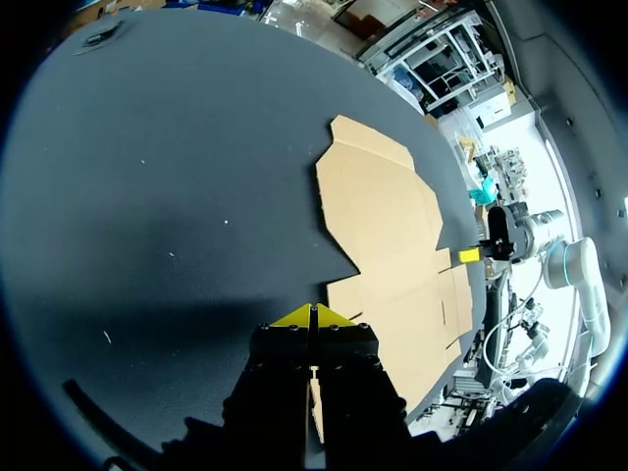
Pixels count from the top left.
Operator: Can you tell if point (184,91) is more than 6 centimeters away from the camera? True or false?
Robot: true
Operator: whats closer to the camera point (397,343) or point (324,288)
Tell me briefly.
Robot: Point (324,288).
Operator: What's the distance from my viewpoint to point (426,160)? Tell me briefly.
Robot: Close to 37.2 centimeters.
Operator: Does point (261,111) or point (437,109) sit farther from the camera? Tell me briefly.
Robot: The farther one is point (437,109).
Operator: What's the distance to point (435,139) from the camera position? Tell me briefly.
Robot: It's about 49.1 centimeters away.
